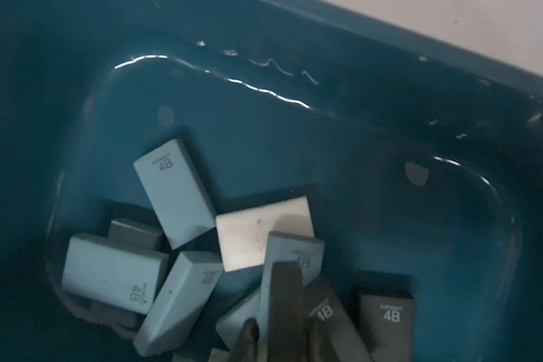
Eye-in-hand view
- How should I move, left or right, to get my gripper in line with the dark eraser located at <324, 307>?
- right
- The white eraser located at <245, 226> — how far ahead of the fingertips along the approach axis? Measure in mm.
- about 53 mm
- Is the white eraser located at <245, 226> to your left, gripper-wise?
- yep
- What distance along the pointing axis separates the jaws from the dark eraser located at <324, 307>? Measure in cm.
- about 2.2 cm
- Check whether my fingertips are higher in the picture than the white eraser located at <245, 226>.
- nope
